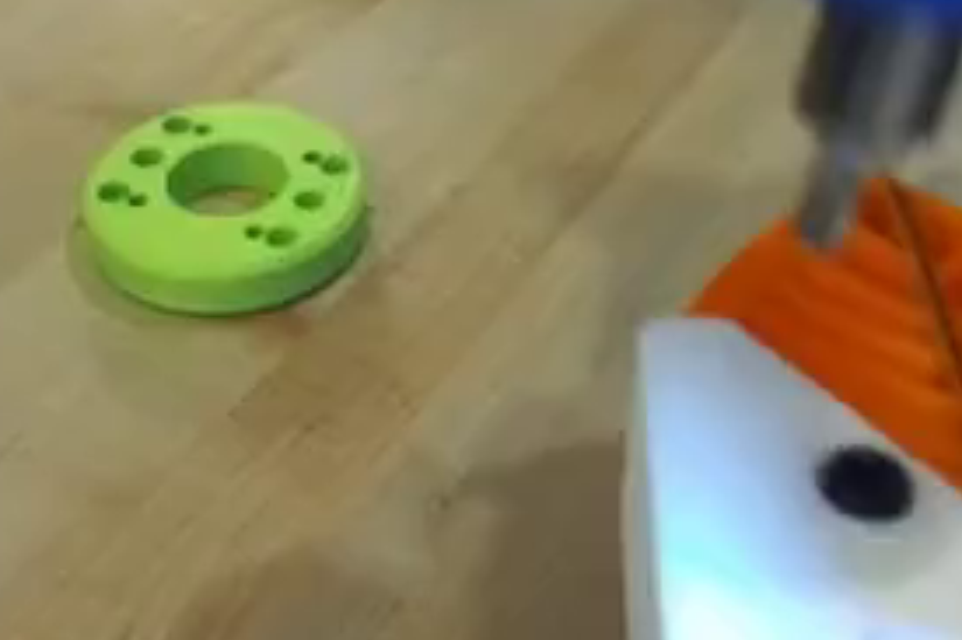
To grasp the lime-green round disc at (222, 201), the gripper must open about 8.6 cm.
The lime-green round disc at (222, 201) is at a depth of 42.9 cm.
